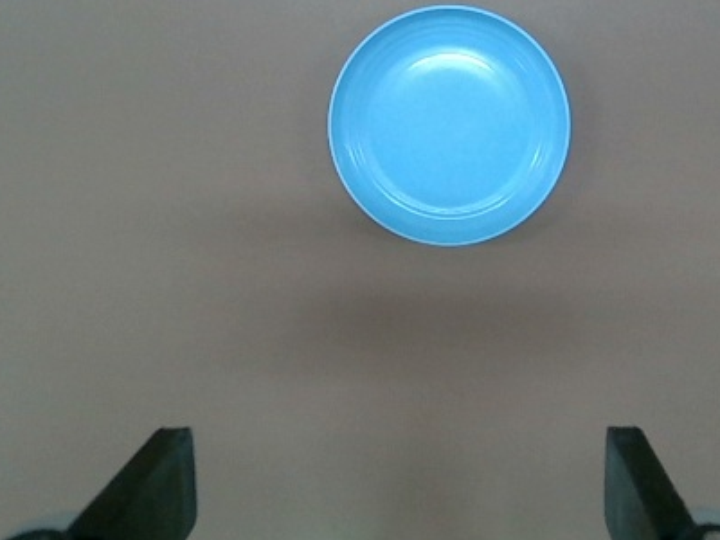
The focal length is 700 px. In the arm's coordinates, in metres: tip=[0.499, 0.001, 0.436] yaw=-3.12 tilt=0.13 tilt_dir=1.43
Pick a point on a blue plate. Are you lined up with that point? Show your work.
Blue plate: pixel (449, 125)
Going straight down, the gripper lands at: (444, 139)
Offset right in the image ≈ 0.003 m
Offset up in the image ≈ 0.013 m
Image right, in the arm's axes = (cos(yaw), sin(yaw)) = (cos(-3.12), sin(-3.12)) = (-1.000, -0.022)
Image up, in the arm's axes = (-sin(yaw), cos(yaw)) = (0.022, -1.000)
Move = offset right × image right + offset up × image up = 0.003 × (-1.000, -0.022) + 0.013 × (0.022, -1.000) = (-0.003, -0.013) m
Target = tip + move = (0.499, 0.001) + (-0.003, -0.013) = (0.496, -0.012) m
Length of the move = √((-0.003)² + (-0.013)²) = 0.013 m
Lined up (within 0.02 m)? 0.013 < 0.02, so yes
